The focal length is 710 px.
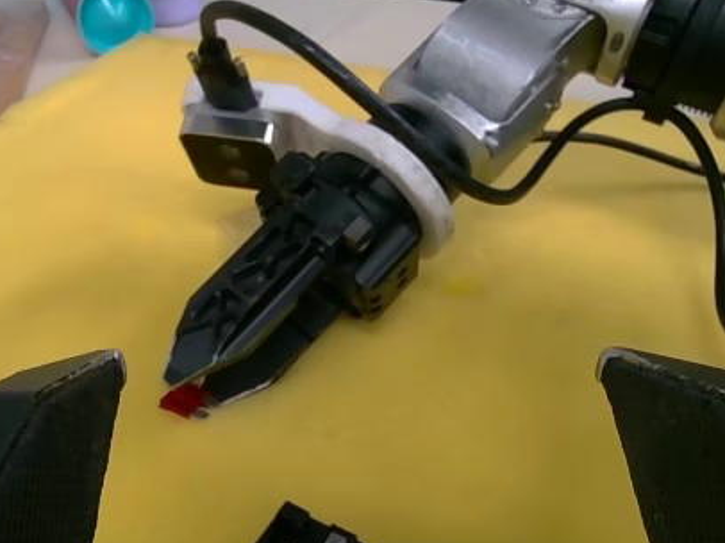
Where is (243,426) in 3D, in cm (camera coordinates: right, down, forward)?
(-4.4, 5.6, 25.2)

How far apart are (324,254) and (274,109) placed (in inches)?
2.68

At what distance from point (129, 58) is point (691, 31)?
0.429m

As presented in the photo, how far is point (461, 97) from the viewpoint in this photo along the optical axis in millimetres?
278

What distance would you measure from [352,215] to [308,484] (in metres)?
0.095

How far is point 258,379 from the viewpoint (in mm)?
262

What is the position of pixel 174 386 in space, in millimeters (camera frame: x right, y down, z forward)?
(-69, 41, 249)

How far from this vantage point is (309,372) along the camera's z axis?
0.276 meters

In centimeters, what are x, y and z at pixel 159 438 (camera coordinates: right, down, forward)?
(-7.4, 6.0, 24.6)

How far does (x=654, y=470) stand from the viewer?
9.2cm

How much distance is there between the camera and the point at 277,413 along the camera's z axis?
0.258 metres

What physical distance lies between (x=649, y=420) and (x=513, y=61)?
20.6cm

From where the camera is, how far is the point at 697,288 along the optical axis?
0.329 meters

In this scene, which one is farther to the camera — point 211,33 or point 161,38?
point 161,38

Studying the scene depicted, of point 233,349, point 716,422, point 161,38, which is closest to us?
point 716,422

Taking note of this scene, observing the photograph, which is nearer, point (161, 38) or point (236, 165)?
point (236, 165)

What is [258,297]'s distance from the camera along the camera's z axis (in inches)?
9.51

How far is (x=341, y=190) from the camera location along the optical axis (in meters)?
0.259

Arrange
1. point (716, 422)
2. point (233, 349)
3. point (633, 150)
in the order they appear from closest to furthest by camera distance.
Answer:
1. point (716, 422)
2. point (233, 349)
3. point (633, 150)

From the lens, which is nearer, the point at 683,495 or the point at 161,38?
the point at 683,495

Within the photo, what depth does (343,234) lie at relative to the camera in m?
0.248

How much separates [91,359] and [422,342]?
21.3cm

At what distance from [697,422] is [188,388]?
204 mm
